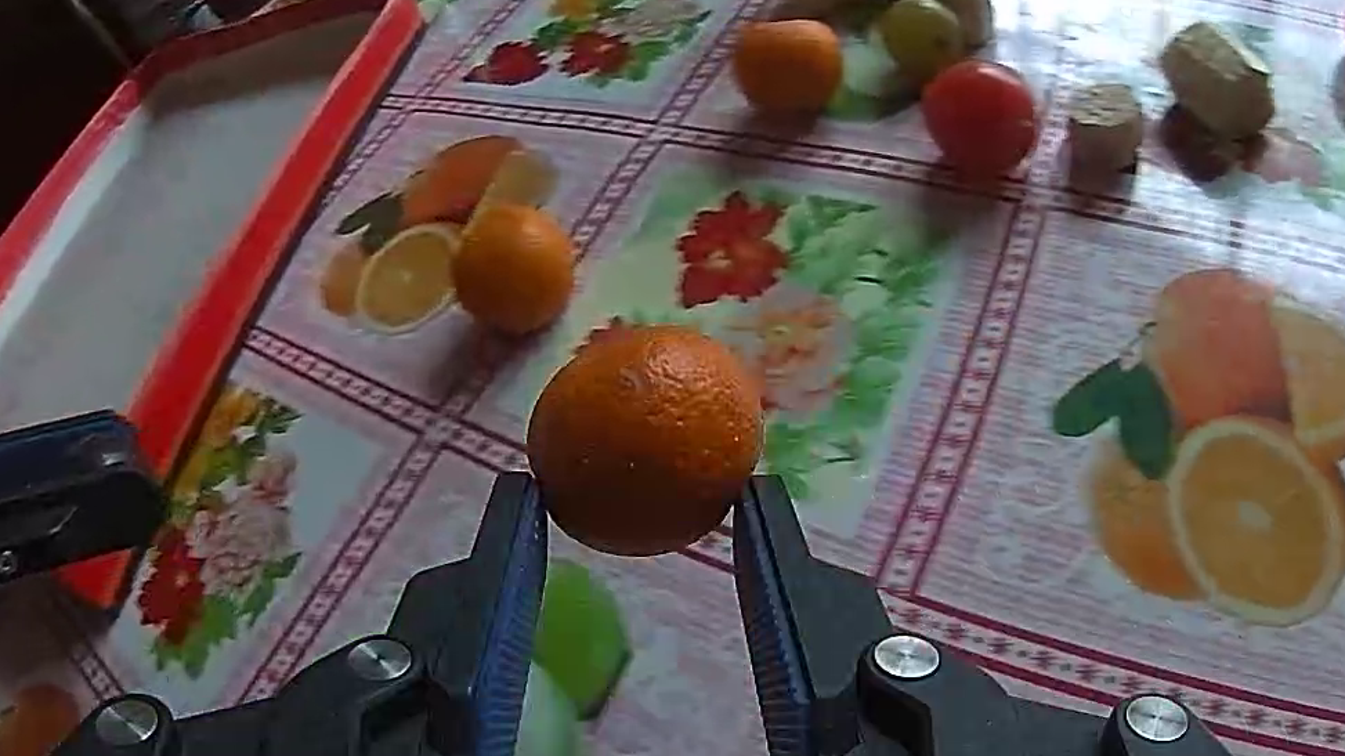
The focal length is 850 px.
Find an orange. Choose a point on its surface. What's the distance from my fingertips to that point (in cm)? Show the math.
Where the fingertips would meet: pixel (639, 512), depth ≈ 12.9 cm
Orange: pixel (646, 440), depth ≈ 11.2 cm
Ahead = object depth - fingertip depth = 11.2 - 12.9 = -1.7 cm
Right of the fingertips ≈ 0.1 cm
Down from the fingertips ≈ -1.5 cm
Distance = sqrt(ahead^2 + right^2 + down^2) = sqrt((-1.7)^2 + 0.1^2 + (-1.5)^2) = 2.3 cm
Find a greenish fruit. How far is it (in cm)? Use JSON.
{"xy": [584, 646], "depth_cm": 17.2}
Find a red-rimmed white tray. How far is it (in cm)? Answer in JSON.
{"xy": [130, 271], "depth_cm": 33.6}
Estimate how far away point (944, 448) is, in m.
0.18
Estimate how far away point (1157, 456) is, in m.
0.16
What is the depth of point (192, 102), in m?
0.44
